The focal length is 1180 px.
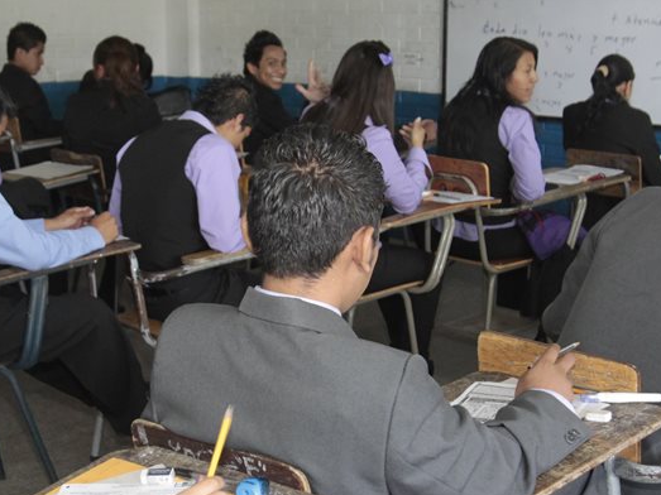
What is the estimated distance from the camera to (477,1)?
6560mm

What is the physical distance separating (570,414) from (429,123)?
351cm

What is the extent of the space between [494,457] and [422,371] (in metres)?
0.15

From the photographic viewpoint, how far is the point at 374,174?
1.79m

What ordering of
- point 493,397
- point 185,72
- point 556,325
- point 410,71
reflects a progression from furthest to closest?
point 185,72
point 410,71
point 556,325
point 493,397

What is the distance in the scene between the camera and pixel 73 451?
3.72 m

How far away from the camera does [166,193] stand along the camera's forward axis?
3.59 meters

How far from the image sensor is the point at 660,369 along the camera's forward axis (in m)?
2.12

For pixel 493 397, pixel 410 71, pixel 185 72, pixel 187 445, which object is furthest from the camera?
pixel 185 72

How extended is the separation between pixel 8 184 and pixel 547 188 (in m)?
2.22

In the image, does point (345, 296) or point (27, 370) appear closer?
point (345, 296)

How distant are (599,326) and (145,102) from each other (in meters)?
3.85

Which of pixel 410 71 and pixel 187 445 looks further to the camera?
pixel 410 71

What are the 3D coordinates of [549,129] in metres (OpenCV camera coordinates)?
(1.16, -0.63, 6.42)

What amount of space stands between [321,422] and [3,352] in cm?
190

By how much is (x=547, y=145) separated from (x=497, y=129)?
205 cm

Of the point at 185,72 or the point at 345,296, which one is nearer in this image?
the point at 345,296

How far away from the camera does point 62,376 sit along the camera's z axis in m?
3.60

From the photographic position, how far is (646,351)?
7.02ft

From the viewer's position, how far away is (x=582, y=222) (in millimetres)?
4694

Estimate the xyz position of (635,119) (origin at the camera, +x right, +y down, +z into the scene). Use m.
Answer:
(1.19, -0.50, 4.73)

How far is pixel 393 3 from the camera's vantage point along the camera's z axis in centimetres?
700

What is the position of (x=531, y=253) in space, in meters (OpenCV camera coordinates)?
(0.77, 0.02, 4.59)
